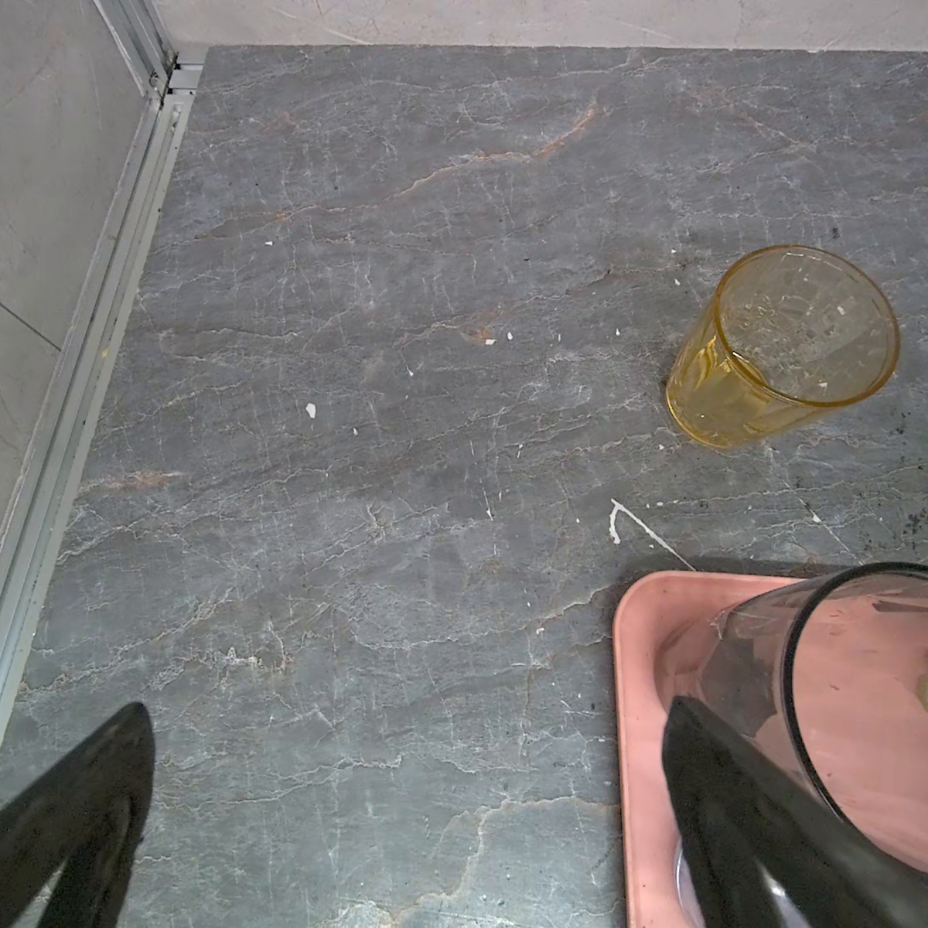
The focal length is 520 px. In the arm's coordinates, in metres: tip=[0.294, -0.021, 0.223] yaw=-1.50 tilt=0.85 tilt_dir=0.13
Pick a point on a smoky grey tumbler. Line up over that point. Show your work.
Smoky grey tumbler: pixel (922, 724)
Where the gripper would land: (434, 693)
Gap right in the image ≈ 0.191 m
Gap up in the image ≈ -0.010 m
Image right, in the arm's axes = (cos(yaw), sin(yaw)) = (cos(-1.50), sin(-1.50)) = (0.071, -0.997)
Image up, in the arm's axes = (-sin(yaw), cos(yaw)) = (0.997, 0.071)
Move = gap right × image right + gap up × image up = 0.191 × (0.071, -0.997) + (-0.010) × (0.997, 0.071) = (0.004, -0.191) m
Goal = tip + move = (0.294, -0.021) + (0.004, -0.191) = (0.298, -0.212) m
Length of the move = √(0.004² + (-0.191)²) = 0.191 m
Lined up before the move (within 0.02 m)? 0.191 ≥ 0.02, so no
